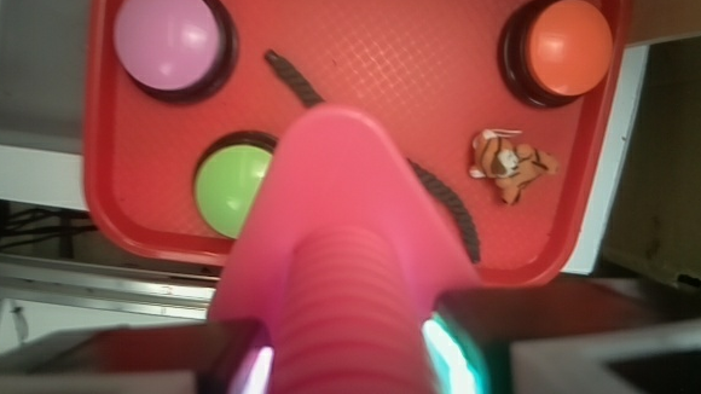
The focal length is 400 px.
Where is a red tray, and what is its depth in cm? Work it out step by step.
Location: (388, 6)
Endpoints: (89, 67), (609, 105)
Size in pixels = √((609 - 89)² + (105 - 67)²) = 521 px
Actual size ≈ 41.4 cm
Distance = focal length × actual size / size in pixels = 400 × 41.4 / 521 = 31.8 cm
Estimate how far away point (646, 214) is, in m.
0.368
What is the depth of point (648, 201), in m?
0.364
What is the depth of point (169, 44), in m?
0.267
